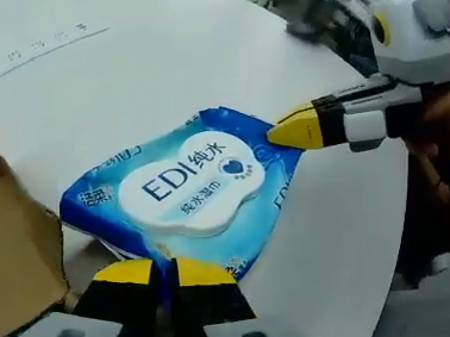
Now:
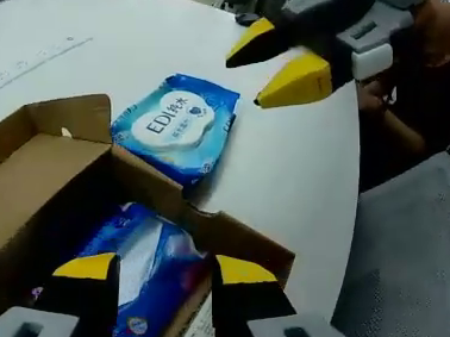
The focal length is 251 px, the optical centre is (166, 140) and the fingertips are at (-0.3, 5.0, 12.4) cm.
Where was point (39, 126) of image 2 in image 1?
[0, 169]
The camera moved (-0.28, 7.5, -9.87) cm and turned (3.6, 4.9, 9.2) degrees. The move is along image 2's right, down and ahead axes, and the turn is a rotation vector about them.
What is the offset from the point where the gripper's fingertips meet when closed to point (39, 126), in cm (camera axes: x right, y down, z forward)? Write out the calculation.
Same point in image 1: (0, 169)
Lens distortion: too large to triangulate
Estimated depth ≈ 26.4 cm
Right of the camera ≈ -14.6 cm
Down from the camera ≈ -1.6 cm
Offset = (right, down, depth) − fingertips = (-14.6, -1.6, 26.4) − (-0.3, 5.0, 12.4) = (-14.3, -6.6, 14.0) cm
Between the fingers? no
